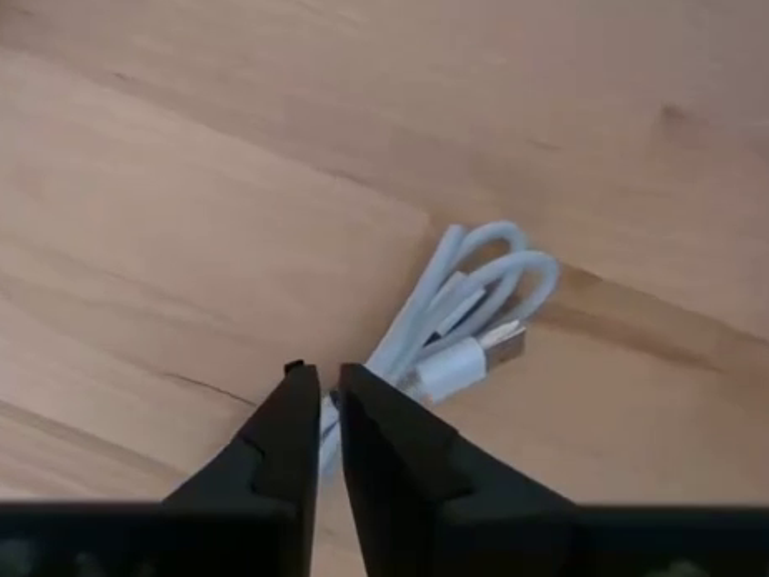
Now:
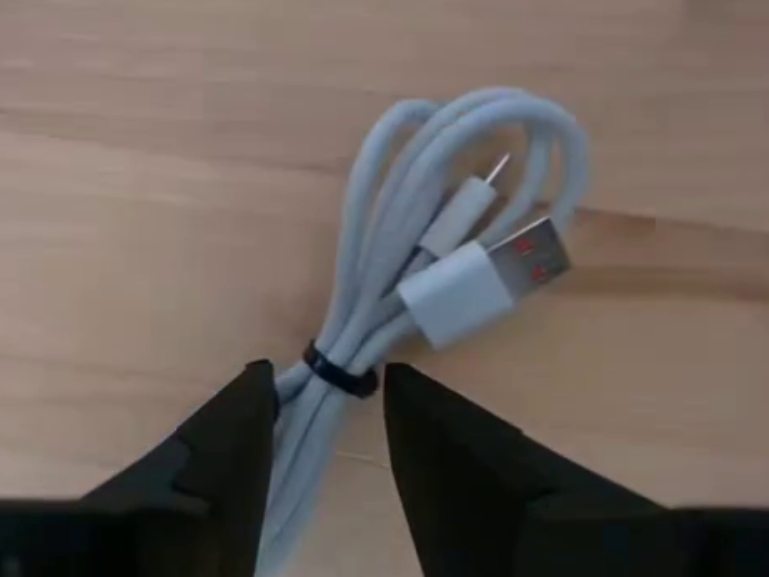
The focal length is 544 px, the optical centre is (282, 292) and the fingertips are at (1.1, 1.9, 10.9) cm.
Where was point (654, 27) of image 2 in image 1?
[632, 136]
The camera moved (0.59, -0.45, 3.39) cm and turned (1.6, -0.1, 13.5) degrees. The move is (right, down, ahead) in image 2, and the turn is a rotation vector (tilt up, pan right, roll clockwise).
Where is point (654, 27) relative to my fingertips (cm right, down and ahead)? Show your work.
In image 1: (632, 136)
Lens distortion: small
Corrected for the turn = (632, 136) rotated by (-1.6, 0.1, -13.5) degrees = (586, 75)
Parallax in x = 586 - 654 = -68 px
Pixels from centre = 586 - 282 = 304 px
Depth = (focal length · move right - pixels from centre · move ahead) / parallax = (544 · 0.59 - 304 · 3.39) / (-68) = (320.96 - 1030.56) / (-68) = -709.6 / (-68) = 10.4 cm
Right of the camera ≈ 7.2 cm
Down from the camera ≈ -5.2 cm
Offset = (right, down, depth) - fingertips = (7.2, -5.2, 10.4) - (1.1, 1.9, 10.9) = (6.1, -7.1, -0.5) cm
Is that point where the fingertips would close? no
